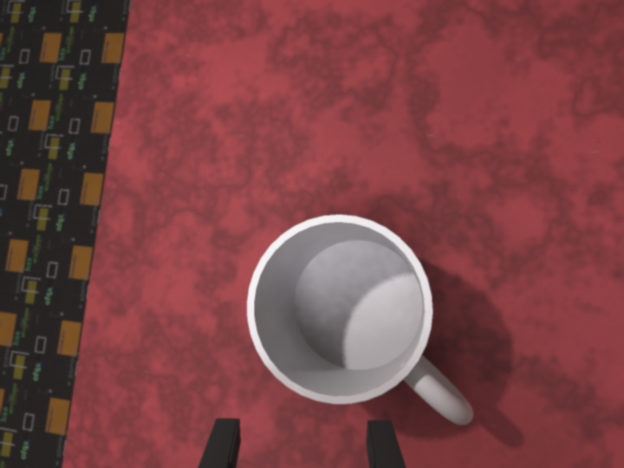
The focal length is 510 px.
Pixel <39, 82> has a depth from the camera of 52.3 in.
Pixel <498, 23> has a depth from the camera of 11.7 in.
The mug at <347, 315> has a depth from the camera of 11.4 in.
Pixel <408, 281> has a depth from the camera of 11.2 in.
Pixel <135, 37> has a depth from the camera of 13.6 in.
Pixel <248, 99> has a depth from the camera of 12.7 in.
